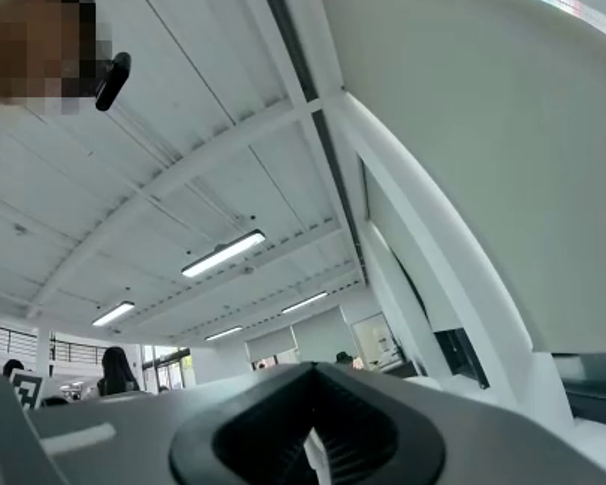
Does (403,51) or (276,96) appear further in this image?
(276,96)

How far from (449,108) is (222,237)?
2673mm

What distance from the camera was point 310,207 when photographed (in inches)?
110.30

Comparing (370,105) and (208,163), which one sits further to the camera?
(208,163)

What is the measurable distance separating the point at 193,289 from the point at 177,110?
280.9 cm

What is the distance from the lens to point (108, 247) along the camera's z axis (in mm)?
2183

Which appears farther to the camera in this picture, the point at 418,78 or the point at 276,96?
the point at 276,96

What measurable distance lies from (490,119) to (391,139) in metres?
0.65

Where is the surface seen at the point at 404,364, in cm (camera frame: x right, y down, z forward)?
(111.3, 134.8, 215.2)

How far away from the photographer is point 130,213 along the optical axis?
5.760 ft

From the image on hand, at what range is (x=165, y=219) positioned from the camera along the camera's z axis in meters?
2.19

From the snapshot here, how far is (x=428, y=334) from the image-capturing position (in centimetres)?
196.2

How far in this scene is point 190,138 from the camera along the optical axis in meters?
1.63

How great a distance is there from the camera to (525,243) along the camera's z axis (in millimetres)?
445

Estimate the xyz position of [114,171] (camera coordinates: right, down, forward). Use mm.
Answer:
(-1552, -593, 1542)

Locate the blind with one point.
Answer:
(552, 174)

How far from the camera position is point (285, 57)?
1185 mm

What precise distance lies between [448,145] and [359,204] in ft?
6.18
